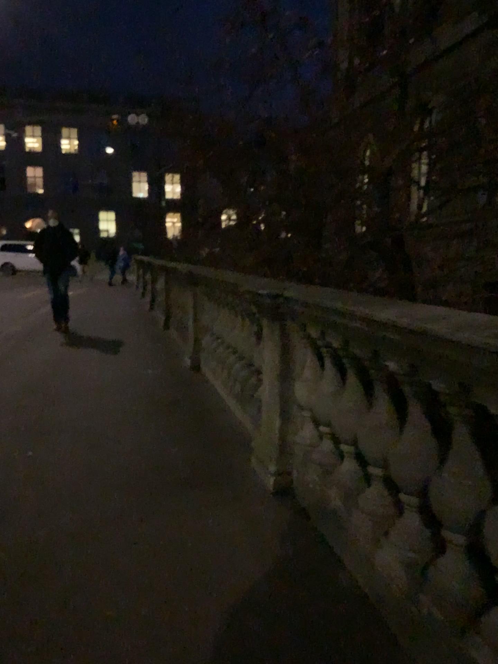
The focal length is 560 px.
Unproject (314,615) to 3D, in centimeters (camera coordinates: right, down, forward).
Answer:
(23, 100, 191)

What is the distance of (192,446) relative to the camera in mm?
3543

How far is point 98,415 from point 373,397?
2625mm

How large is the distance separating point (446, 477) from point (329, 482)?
2.83 feet

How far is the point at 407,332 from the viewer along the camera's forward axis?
5.10 feet

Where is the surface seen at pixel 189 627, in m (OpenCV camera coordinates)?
(-0.20, 1.02, 1.88)

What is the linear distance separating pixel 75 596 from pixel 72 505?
75cm

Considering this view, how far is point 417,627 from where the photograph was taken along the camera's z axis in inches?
66.2

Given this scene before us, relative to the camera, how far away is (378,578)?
190 cm

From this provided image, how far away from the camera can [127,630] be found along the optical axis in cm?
187

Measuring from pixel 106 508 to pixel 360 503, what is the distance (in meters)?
1.27

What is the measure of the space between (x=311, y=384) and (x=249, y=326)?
4.83 ft

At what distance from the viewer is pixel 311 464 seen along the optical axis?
2.65 m

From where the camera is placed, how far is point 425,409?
178 centimetres

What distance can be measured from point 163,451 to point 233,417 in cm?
71

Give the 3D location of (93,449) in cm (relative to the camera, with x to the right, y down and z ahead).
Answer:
(-98, 78, 351)

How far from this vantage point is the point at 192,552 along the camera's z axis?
91.9 inches

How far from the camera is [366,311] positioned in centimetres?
179
